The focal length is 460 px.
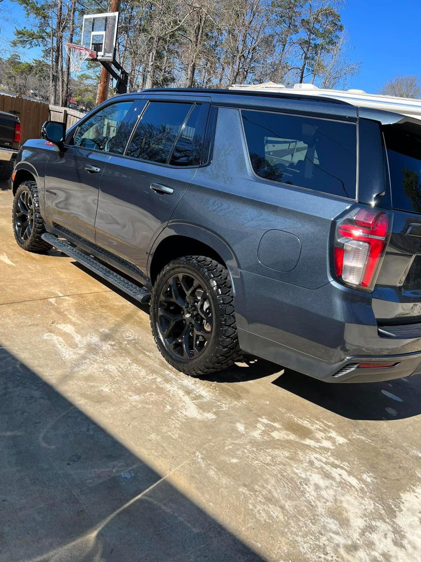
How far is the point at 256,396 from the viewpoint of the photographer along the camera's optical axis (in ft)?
10.6

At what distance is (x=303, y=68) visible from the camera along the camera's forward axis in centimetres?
3112

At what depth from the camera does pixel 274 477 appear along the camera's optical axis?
2.41m

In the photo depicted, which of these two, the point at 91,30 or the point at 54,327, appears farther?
the point at 91,30

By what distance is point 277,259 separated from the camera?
99.9 inches

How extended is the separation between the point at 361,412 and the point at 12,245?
4.34 m

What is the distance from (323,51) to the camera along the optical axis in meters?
30.0

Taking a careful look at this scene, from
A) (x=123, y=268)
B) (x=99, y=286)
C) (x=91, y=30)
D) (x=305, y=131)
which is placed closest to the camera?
(x=305, y=131)

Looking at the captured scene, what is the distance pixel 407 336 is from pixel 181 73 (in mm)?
28670

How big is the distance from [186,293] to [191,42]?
78.9 feet

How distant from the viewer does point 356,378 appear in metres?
2.54

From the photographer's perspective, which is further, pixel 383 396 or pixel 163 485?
pixel 383 396

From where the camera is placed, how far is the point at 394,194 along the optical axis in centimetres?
240

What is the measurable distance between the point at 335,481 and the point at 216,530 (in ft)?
2.67

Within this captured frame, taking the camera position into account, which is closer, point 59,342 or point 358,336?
point 358,336

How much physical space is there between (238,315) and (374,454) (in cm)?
121

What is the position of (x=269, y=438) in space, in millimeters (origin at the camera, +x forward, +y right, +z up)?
(2748, 356, -947)

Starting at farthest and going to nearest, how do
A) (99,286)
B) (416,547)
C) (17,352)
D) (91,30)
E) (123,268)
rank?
(91,30), (99,286), (123,268), (17,352), (416,547)

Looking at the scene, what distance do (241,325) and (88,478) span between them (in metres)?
1.20

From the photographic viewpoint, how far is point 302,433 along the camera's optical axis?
2879mm

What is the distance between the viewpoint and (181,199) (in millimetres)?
3156

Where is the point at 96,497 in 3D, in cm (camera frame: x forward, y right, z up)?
(208, -52, -98)

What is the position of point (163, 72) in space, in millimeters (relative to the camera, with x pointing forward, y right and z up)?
(30578, -3138, 13925)
